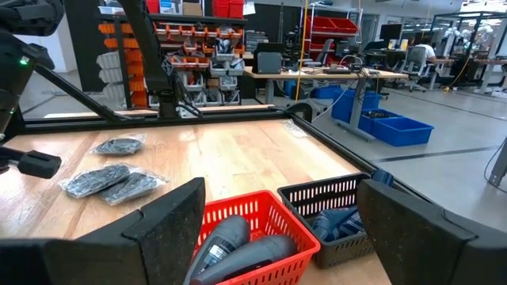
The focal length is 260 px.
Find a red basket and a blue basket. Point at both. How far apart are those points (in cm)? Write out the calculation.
Red basket: pixel (257, 205), depth ~ 32.4 cm
Blue basket: pixel (400, 131), depth ~ 276.4 cm
Offset in the image plane ~ 159.9 cm
Depth offset = 276.4 - 32.4 = 244.0 cm
Straight-line distance = sqrt(offset in the image plane**2 + depth offset**2) = sqrt(159.9**2 + 244.0**2) = 291.7 cm
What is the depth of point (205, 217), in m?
0.299
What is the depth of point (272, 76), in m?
2.268
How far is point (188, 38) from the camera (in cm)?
216.2
